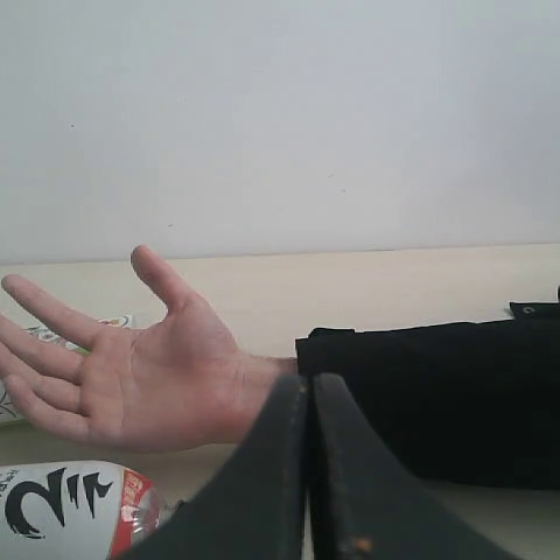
### Check whether the sleeve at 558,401 sits less than 36 centimetres away from the jaw tips. Answer yes or no.
yes

### Before grasping the bottle at 86,510, what lateral and vertical alignment move is needed? Tell me briefly.
10.7 centimetres left and 14.0 centimetres down, then it's aligned.

### distance camera the bottle at 86,510
Tell me briefly.
Maybe 28.2 centimetres.

